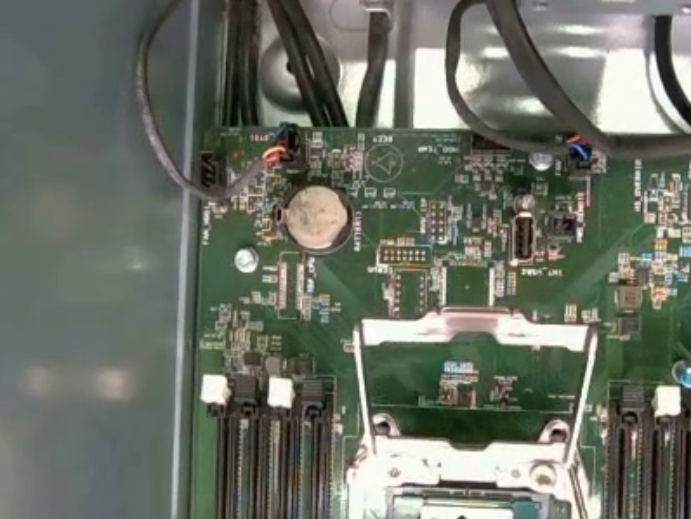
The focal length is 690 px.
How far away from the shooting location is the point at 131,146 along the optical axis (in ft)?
0.635

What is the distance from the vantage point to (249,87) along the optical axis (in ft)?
0.813

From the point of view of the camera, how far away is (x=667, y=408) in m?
0.187

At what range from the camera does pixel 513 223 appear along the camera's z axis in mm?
204

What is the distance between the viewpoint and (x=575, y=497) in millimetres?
201

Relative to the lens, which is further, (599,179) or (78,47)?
(599,179)

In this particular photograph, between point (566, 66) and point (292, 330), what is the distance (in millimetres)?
128

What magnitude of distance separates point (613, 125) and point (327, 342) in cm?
12.0

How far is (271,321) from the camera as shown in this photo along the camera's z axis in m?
0.228

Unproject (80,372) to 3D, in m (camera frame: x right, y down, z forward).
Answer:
(-0.063, 0.027, 0.172)

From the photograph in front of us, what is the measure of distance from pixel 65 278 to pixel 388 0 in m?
0.142

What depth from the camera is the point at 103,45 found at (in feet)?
0.587

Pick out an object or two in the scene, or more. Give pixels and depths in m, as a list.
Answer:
- cpu cover (473, 320): 0.213 m

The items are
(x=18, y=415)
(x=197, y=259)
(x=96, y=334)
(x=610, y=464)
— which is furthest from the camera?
(x=197, y=259)

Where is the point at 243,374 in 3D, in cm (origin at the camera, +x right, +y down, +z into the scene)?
(-3.3, 3.7, 22.8)

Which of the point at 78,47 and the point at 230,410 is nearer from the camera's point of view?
the point at 78,47

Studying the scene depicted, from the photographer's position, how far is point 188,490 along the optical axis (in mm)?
230

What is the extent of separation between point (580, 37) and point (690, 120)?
4.7 centimetres
